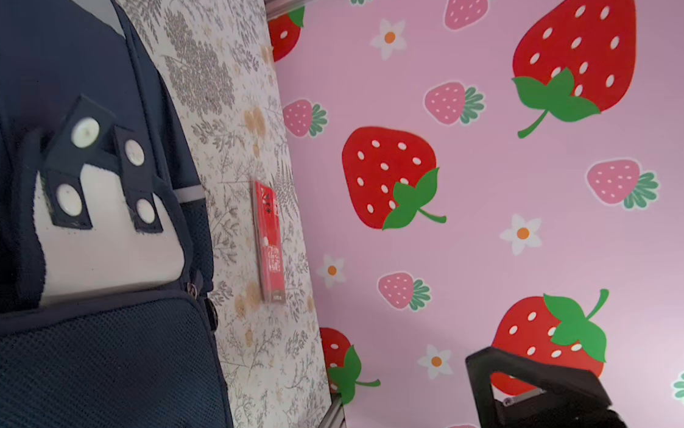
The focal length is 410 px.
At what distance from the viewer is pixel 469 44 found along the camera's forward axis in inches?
29.99

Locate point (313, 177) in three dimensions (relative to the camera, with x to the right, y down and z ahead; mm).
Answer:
(-61, -60, 820)

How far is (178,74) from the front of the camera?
44.6 cm

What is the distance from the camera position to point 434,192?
767 mm

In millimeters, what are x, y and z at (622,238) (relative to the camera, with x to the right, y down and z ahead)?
(435, 43, 697)

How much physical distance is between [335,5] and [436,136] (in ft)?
0.97

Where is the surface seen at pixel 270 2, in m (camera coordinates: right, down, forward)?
(-0.140, -0.362, 0.824)

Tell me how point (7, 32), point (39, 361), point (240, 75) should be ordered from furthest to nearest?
point (240, 75)
point (7, 32)
point (39, 361)

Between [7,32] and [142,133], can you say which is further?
[142,133]

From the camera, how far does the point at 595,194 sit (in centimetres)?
70.7

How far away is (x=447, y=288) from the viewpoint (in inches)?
29.81

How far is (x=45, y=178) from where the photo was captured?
167mm

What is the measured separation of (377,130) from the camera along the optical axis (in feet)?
2.60

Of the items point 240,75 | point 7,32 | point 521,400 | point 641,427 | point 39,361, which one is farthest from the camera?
point 641,427

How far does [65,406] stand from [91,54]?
178mm

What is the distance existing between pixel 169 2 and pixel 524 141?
1.853 feet

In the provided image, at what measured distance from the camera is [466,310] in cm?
74.9

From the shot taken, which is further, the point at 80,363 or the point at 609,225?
the point at 609,225

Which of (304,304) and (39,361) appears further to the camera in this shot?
(304,304)

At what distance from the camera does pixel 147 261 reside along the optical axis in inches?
8.73

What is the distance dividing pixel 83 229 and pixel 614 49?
0.78 metres

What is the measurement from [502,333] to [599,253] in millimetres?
190

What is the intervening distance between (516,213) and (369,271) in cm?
26.8
